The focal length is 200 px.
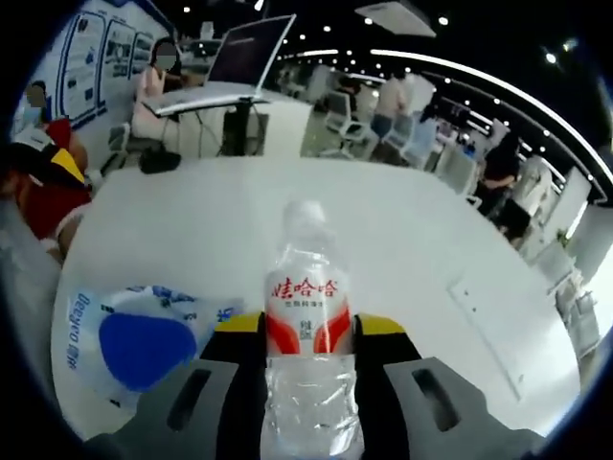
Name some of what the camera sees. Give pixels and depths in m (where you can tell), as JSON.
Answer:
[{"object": "flat white sheet", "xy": [488, 326]}, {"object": "clear water bottle", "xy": [306, 287]}, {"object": "white table", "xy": [402, 240], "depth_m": 0.329}, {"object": "laptop", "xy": [244, 53]}, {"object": "blue disc", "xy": [134, 335]}]

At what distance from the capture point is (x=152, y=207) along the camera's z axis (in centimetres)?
24.2

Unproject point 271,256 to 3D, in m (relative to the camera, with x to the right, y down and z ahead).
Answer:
(-0.047, 0.036, 0.237)

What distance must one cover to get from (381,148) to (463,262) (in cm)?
264.7

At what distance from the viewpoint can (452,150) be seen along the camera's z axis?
1754 millimetres

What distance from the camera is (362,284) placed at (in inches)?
9.27

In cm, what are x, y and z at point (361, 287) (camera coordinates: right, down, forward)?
(6.1, 7.3, 23.1)

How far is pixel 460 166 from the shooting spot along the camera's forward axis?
160.8 cm

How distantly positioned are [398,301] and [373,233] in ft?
0.421

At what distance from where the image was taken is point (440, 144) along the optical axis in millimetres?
2423

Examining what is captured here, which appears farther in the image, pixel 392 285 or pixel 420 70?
pixel 420 70

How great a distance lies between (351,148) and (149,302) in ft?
9.328

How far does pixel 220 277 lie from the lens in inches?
7.71

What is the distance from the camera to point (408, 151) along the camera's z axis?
2257 millimetres

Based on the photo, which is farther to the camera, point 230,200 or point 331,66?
point 331,66

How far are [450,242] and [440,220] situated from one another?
88mm

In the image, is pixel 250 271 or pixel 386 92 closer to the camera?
pixel 250 271

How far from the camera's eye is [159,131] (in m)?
1.048
